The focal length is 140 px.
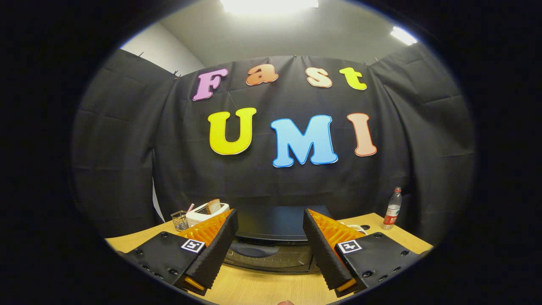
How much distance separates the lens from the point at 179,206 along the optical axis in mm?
697

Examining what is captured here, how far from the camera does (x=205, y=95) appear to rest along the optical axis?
2.661ft

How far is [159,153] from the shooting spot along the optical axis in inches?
29.59

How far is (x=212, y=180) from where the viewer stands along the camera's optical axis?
71.3 cm

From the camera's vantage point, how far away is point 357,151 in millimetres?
654

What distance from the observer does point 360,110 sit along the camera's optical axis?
0.68 m

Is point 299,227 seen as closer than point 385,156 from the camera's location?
Yes

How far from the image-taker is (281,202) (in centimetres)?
66.8

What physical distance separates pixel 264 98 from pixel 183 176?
2.499 feet

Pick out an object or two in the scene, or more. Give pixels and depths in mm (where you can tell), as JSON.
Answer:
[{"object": "white toaster", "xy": [203, 212], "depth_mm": 444}, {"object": "wooden table", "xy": [258, 287]}, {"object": "red label", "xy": [392, 209]}, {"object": "small wire basket", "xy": [179, 220]}, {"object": "black toaster oven", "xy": [271, 237], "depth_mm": 236}, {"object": "small white dish", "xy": [356, 228]}]

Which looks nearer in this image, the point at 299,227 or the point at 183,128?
the point at 299,227

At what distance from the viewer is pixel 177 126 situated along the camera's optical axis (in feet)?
2.56

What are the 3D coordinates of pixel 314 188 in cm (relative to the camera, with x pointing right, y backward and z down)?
(20.3, -66.1, 20.0)

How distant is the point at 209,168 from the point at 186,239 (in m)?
0.73

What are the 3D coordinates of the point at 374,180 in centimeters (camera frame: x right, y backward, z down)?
(57.8, -62.5, 17.1)

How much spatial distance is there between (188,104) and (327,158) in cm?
103.7

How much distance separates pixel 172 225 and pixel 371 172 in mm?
1102
